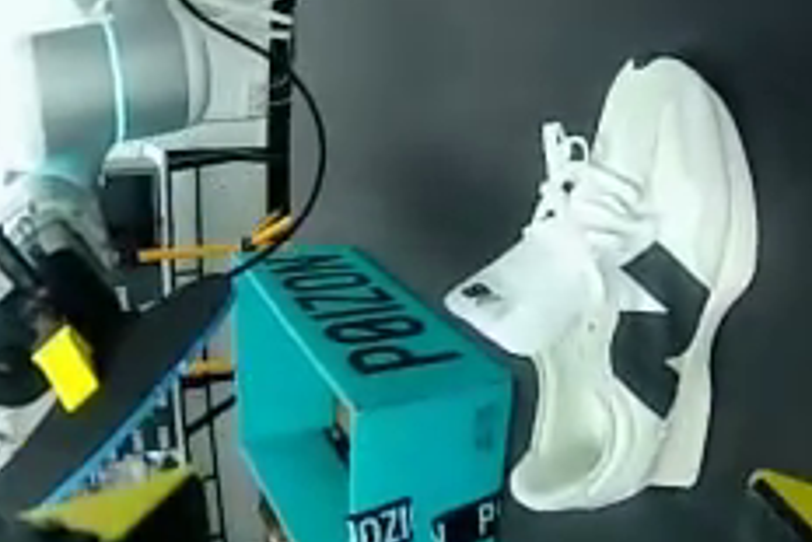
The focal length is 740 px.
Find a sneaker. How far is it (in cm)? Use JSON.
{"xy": [631, 264], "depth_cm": 41.7}
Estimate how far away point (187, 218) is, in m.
3.286
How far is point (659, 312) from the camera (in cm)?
41.5
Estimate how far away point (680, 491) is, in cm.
48.0
